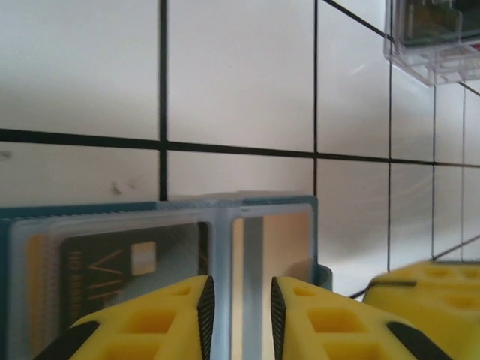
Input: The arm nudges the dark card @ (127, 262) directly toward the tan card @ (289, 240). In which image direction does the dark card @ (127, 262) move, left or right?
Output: Right
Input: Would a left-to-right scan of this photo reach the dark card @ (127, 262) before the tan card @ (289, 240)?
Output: Yes
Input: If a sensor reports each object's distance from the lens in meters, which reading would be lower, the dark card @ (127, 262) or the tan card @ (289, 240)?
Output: The dark card
